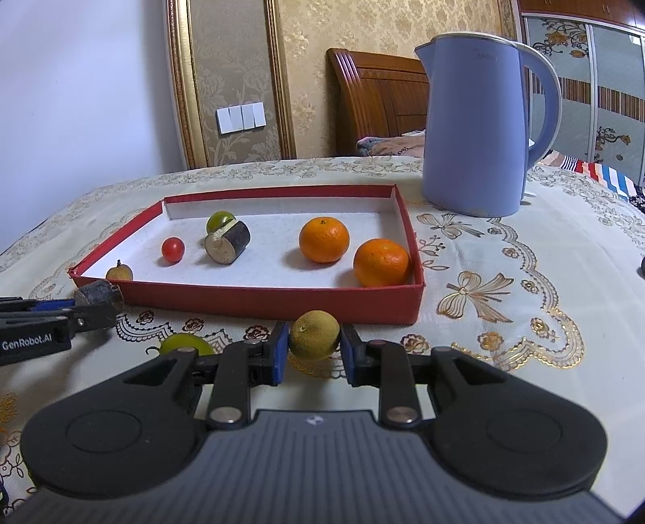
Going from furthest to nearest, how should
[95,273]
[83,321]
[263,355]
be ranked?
[95,273] > [83,321] > [263,355]

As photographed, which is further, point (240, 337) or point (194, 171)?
point (194, 171)

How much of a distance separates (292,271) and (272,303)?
67 mm

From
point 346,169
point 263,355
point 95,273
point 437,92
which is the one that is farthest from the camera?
point 346,169

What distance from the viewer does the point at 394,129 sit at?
1253 mm

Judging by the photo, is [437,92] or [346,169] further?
[346,169]

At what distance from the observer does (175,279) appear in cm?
27.1

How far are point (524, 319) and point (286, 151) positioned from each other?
106.5 centimetres

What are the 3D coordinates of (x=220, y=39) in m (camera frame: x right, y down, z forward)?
(-0.320, -0.739, 0.799)

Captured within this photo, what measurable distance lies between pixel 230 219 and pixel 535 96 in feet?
12.204

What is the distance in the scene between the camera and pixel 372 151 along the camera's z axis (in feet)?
3.504

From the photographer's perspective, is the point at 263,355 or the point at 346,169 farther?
the point at 346,169

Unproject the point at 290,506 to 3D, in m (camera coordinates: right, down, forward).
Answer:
(-0.004, 0.039, 0.034)

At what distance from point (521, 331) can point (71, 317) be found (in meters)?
0.305

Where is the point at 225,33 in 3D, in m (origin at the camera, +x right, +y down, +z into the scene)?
(-0.306, -0.766, 0.798)

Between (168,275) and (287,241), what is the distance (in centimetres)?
12.8

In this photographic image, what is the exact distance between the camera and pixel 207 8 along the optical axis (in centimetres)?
72.2

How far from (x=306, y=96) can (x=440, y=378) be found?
123.8 cm

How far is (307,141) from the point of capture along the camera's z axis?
1.184 m

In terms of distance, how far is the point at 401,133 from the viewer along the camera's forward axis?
1.287 m

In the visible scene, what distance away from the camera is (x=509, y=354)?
0.156 metres

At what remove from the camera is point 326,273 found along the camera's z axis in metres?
0.255

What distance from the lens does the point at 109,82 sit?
2.357ft
